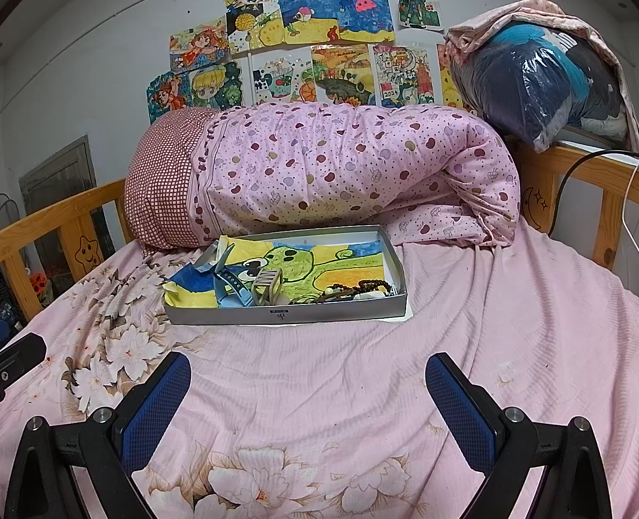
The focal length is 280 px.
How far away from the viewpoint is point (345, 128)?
54.5 centimetres

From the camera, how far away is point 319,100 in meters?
1.104

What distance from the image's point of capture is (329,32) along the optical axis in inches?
37.77

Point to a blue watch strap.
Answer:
(233, 283)

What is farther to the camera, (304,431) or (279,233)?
(279,233)

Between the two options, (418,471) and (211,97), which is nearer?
(418,471)

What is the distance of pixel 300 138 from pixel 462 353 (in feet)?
1.628

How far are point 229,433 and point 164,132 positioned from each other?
29.62 inches

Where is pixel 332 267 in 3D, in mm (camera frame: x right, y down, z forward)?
(23, 15, 490)

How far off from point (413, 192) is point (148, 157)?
65.4 centimetres

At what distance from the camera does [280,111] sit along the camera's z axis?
62.5cm

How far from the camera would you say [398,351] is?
29.2cm

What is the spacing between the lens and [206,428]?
0.212 metres

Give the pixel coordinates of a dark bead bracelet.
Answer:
(370, 286)

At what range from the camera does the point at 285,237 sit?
57.9 centimetres

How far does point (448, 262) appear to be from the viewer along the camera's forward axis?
1.483ft

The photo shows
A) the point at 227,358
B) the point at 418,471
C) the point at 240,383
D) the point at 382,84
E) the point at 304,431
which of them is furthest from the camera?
the point at 382,84

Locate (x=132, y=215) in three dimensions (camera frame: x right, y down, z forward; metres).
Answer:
(-0.464, -0.116, 0.591)

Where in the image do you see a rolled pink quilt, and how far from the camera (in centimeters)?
(336, 169), 50.1 centimeters

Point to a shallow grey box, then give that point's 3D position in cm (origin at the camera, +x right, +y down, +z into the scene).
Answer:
(285, 315), at (-4.4, 7.2, 35.7)

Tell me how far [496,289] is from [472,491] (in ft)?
0.923
